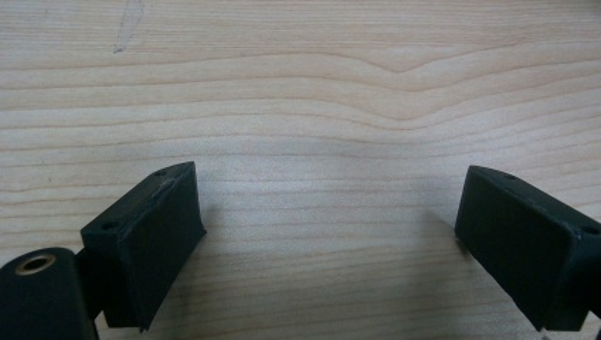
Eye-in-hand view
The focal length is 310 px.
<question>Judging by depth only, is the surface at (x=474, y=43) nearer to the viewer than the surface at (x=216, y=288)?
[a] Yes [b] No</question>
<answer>b</answer>
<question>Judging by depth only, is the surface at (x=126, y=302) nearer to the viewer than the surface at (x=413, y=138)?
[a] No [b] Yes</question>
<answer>b</answer>
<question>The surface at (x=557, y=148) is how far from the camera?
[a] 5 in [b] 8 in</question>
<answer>a</answer>
